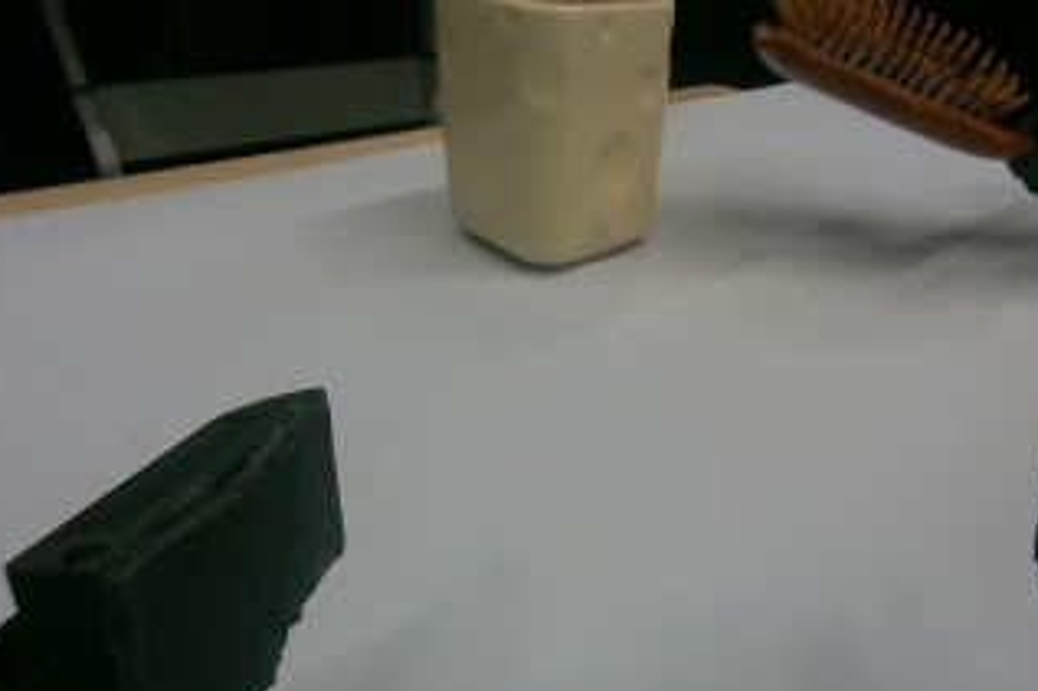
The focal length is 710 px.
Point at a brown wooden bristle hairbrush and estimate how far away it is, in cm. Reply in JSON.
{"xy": [869, 50], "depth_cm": 31.6}
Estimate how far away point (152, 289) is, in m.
0.297
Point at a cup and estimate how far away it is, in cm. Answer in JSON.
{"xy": [551, 63], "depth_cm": 27.5}
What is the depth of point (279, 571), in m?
0.077
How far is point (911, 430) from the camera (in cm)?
25.1
